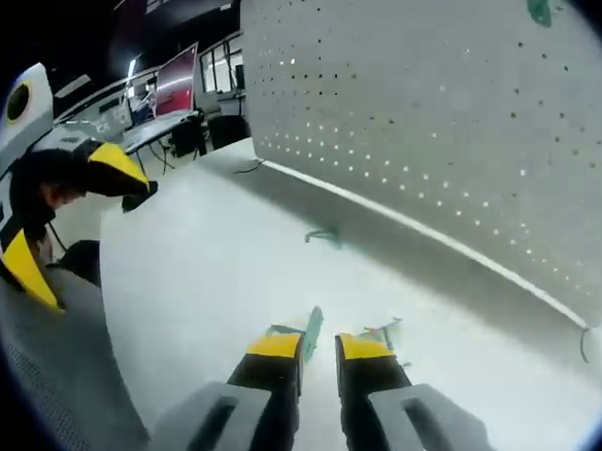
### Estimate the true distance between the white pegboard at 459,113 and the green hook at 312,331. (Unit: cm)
Approximately 24.2 cm

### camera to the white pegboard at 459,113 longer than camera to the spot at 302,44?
No

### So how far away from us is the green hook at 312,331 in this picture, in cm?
Approximately 16.5 cm

